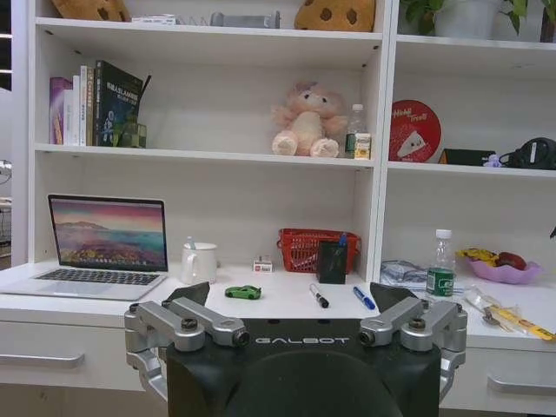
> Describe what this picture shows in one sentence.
A robot marked GALBOT faces a white desk and shelves holding a laptop, a white mug, a green toy car, pens, a red basket, a bottle, books and a pink plush toy.
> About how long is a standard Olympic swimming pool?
50 metres
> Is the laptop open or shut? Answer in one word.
Open
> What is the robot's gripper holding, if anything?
Nothing
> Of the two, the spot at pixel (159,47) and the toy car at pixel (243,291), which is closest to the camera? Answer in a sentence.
In the comparison between the spot at pixel (159,47) and the toy car at pixel (243,291), the closer to the camera is the toy car at pixel (243,291).
